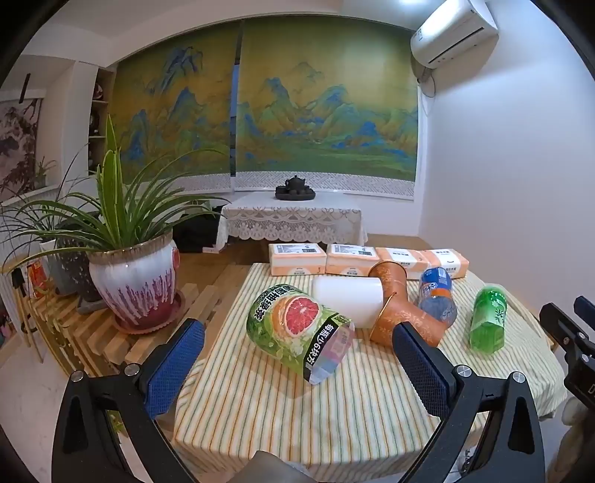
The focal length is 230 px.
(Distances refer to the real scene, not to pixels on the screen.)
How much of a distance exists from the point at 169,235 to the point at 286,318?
0.726ft

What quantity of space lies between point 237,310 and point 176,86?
82.64 inches

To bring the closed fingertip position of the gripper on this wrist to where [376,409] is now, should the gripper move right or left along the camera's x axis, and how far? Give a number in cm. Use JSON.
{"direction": "right", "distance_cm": 8.1}

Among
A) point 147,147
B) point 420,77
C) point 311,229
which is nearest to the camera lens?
point 311,229

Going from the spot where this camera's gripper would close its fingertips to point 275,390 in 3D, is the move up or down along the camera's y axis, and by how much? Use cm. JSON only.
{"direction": "down", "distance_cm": 11.5}

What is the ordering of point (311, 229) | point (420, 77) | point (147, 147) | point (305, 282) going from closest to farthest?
point (305, 282)
point (311, 229)
point (420, 77)
point (147, 147)

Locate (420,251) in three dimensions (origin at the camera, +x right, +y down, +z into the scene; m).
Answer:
(0.294, -0.004, 0.498)

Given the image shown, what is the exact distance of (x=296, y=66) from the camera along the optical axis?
136.0 centimetres

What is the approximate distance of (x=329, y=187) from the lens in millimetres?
1732

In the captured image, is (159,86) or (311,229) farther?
(159,86)

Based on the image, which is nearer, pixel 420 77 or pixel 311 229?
pixel 311 229

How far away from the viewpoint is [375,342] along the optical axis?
0.943 ft

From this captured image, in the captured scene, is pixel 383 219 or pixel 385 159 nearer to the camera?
pixel 385 159

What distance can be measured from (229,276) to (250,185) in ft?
3.03

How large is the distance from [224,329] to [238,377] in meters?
0.09

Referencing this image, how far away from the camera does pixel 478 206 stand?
3.309 ft

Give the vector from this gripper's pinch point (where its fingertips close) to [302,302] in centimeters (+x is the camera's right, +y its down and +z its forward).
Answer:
(0.4, 1.7, 10.6)

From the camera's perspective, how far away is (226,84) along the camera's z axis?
55.59 inches

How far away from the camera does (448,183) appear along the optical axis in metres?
1.31

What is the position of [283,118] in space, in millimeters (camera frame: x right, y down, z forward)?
(-114, -1026, 1535)

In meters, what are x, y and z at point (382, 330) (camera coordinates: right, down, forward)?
(0.101, 0.094, 0.255)

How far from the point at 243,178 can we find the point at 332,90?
1.01 metres

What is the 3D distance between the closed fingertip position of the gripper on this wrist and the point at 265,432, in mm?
142

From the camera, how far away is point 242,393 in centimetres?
20.7

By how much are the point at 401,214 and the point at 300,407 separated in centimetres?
186.7

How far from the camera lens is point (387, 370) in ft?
0.78

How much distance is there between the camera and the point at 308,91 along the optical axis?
1445 mm
